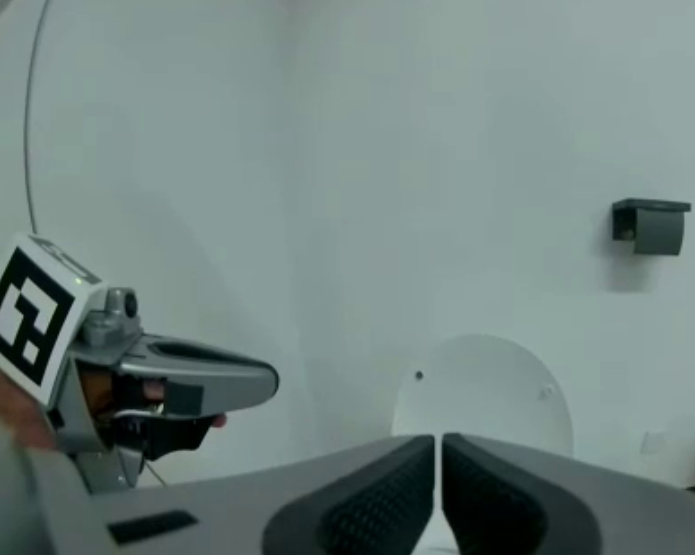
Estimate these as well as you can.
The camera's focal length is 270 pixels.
[request] depth from camera for the spot at pixel (286, 207)
Give it in cm. Return JSON.
[reply] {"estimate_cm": 98.8}
[request] depth from camera for the spot at pixel (439, 430)
Give it in cm. Return JSON.
[reply] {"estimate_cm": 46.6}
[request] depth from camera for the spot at pixel (327, 144)
Give it in cm. Return JSON.
[reply] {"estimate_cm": 87.3}
